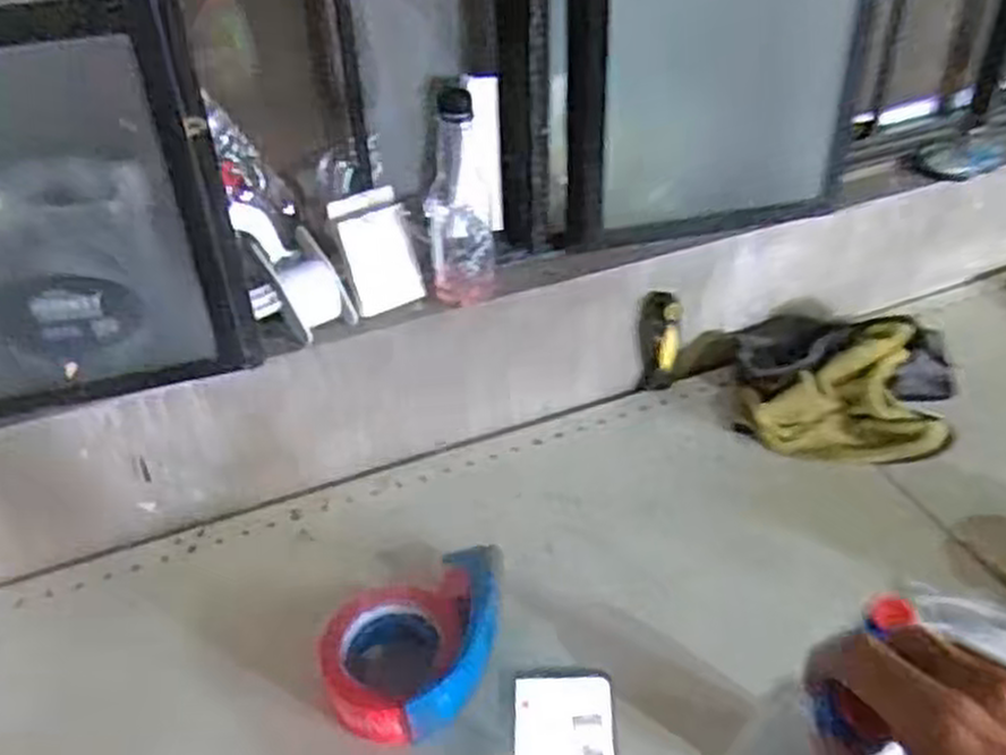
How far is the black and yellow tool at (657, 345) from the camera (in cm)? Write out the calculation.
Opposite edges: (661, 290), (656, 389)
Physical size across the line of sight ≈ 10.5 cm
Size in the image = √((661 − 656)² + (389 − 290)²) = 99 px
Focal length ≈ 900 px
Depth = focal length × physical size ÷ size in the image = 900 × 10.5 ÷ 99 = 95.5 cm
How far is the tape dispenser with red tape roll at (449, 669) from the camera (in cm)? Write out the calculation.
Opposite edges: (444, 556), (443, 727)
Physical size across the line of sight ≈ 13.4 cm
Size in the image = √((444 − 443)² + (727 − 556)²) = 171 px
Depth = focal length × physical size ÷ size in the image = 900 × 13.4 ÷ 171 = 70.5 cm
